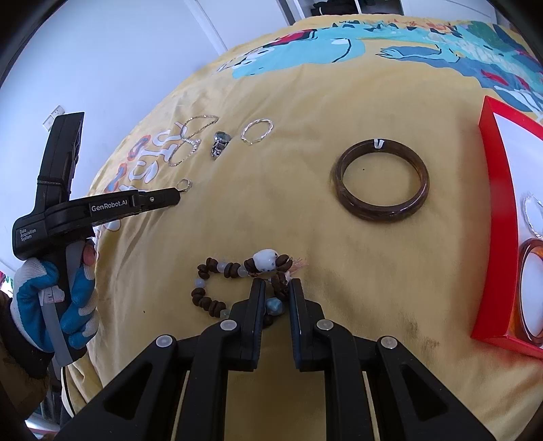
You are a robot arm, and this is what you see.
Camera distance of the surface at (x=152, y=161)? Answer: 28.5 centimeters
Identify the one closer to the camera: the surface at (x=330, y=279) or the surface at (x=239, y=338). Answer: the surface at (x=239, y=338)
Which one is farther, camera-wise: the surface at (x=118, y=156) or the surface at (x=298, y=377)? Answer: the surface at (x=118, y=156)
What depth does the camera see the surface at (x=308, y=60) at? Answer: 27.5 centimeters
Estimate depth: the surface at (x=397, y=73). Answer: 17.9 centimeters
